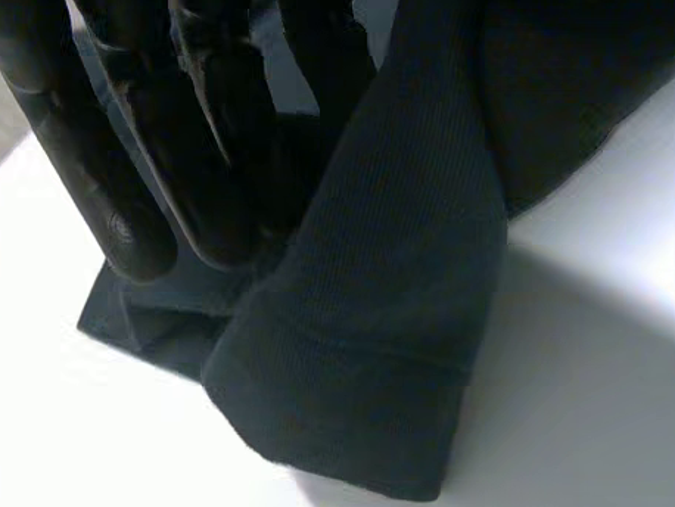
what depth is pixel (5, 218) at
52.7 cm
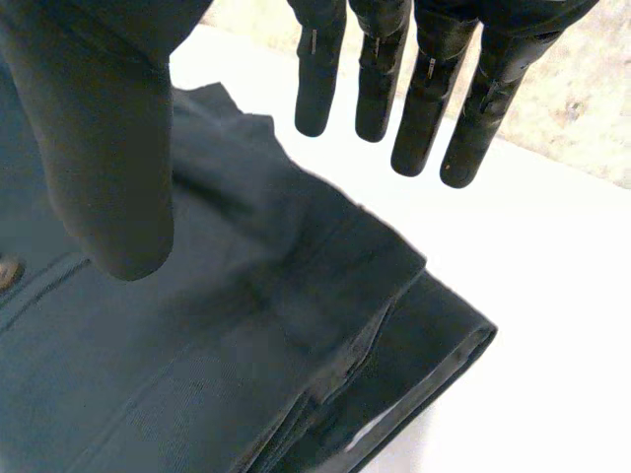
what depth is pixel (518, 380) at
23.0 cm
